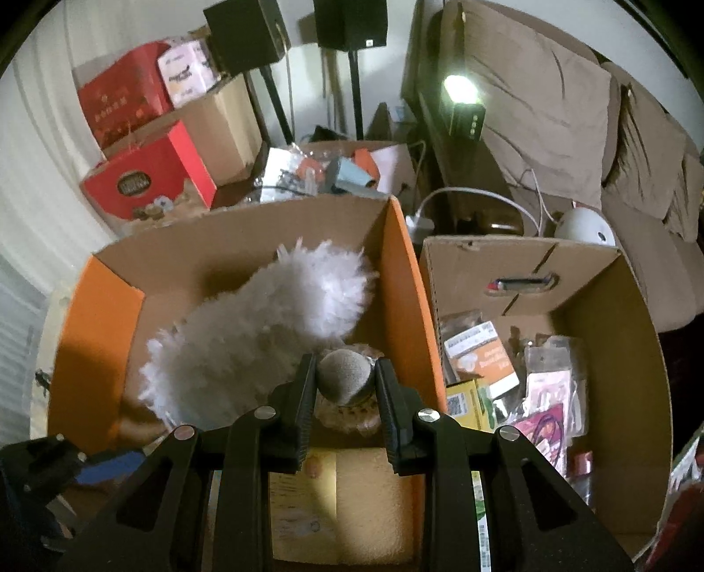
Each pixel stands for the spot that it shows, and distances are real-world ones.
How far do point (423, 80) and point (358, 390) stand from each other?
89.0 cm

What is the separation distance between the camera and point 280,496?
11.2 cm

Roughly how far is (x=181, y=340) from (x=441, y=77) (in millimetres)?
850

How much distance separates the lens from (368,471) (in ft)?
0.391

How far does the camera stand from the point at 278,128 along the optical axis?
2.614 feet

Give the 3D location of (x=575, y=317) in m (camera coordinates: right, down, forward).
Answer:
(0.302, 0.033, 0.259)

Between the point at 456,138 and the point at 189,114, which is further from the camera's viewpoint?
the point at 189,114

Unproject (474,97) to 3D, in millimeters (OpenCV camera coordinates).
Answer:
(219, -329, 331)

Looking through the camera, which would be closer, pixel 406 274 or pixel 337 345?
pixel 406 274

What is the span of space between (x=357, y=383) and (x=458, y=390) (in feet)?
0.371

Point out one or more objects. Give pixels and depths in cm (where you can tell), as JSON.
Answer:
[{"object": "duster", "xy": [264, 335], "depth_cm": 16.7}, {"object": "white shuttlecock", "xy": [343, 374], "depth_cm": 11.5}, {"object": "sofa", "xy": [550, 110]}]

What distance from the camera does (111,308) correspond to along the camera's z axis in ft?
0.677

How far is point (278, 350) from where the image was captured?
0.555 ft

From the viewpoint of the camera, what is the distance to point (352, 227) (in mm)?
198

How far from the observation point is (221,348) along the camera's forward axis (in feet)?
0.518

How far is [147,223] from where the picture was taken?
581mm

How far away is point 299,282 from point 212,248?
3.75 inches

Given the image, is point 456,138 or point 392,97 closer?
point 456,138
